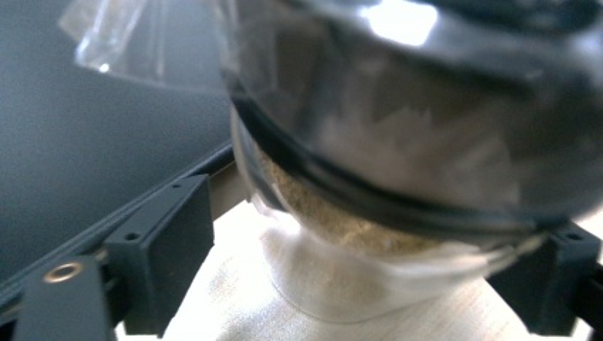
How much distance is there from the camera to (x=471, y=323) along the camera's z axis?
109 millimetres

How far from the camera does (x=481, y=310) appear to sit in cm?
11.1

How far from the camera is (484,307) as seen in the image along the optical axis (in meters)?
0.11

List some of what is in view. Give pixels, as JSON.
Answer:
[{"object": "jar", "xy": [397, 176]}, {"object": "dark tray", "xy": [86, 142]}]

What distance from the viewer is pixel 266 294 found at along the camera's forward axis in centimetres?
11.1

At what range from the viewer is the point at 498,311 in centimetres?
11.1

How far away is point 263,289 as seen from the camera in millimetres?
112

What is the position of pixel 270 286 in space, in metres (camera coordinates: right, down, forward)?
(-0.011, 0.041, 0.110)

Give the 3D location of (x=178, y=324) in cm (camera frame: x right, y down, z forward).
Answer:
(-4.2, 5.3, 10.5)

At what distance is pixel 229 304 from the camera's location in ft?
0.36

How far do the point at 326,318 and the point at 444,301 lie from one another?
42 mm

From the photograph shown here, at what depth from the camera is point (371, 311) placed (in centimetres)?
9.4
